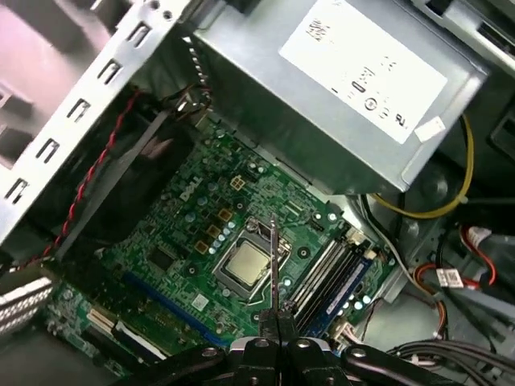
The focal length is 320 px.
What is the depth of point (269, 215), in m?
0.301
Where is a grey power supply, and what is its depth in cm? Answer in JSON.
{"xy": [346, 89], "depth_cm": 16.1}
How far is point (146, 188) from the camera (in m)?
0.212
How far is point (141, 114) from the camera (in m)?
0.159
